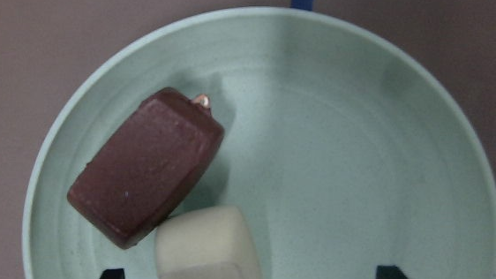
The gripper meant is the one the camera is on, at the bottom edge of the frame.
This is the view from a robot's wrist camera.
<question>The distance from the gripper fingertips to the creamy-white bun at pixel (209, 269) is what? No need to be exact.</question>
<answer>2 cm</answer>
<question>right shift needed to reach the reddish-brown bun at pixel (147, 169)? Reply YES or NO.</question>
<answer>NO</answer>
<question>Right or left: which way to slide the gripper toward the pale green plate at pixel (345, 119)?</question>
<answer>Right</answer>
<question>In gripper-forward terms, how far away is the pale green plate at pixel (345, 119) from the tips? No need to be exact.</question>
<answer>3 cm</answer>
